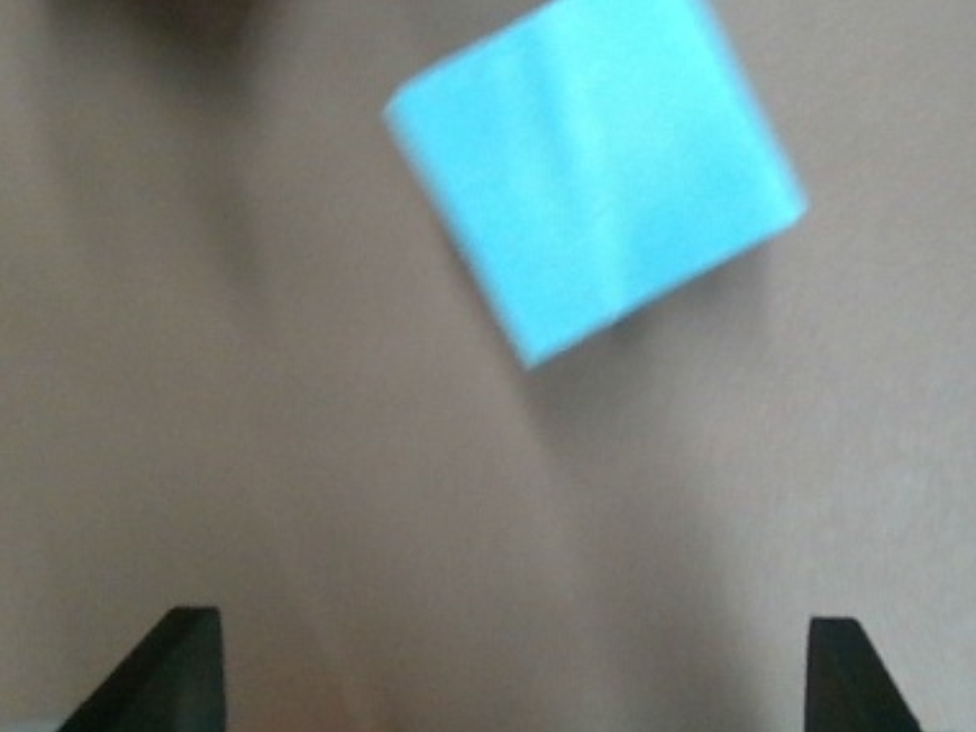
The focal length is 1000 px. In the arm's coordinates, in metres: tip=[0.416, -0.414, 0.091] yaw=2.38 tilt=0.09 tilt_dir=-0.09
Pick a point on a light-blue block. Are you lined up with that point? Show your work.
Light-blue block: pixel (598, 152)
Going straight down, the gripper lands at: (567, 475)
Error right in the image ≈ 0.013 m
Error up in the image ≈ 0.084 m
Image right, in the arm's axes = (cos(yaw), sin(yaw)) = (cos(2.38), sin(2.38)) = (-0.724, 0.690)
Image up, in the arm's axes = (-sin(yaw), cos(yaw)) = (-0.690, -0.724)
Move = error right * image right + error up * image up = 0.013 * (-0.724, 0.690) + 0.084 * (-0.690, -0.724) = (-0.067, -0.052) m
Goal = tip + move = (0.416, -0.414) + (-0.067, -0.052) = (0.349, -0.466) m
Length of the move = sqrt((-0.067)^2 + (-0.052)^2) = 0.085 m
Lined up (within 0.02 m)? 0.085 >= 0.02, so no
